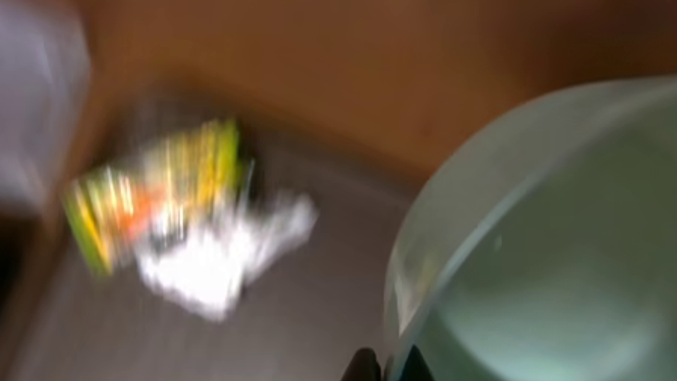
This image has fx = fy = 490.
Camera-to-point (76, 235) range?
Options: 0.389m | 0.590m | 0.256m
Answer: 0.389m
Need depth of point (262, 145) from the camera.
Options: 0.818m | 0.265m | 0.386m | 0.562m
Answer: 0.386m
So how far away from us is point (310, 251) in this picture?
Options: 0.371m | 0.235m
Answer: 0.371m
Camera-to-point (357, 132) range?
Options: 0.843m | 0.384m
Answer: 0.384m
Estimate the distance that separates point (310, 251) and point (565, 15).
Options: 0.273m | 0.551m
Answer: 0.273m
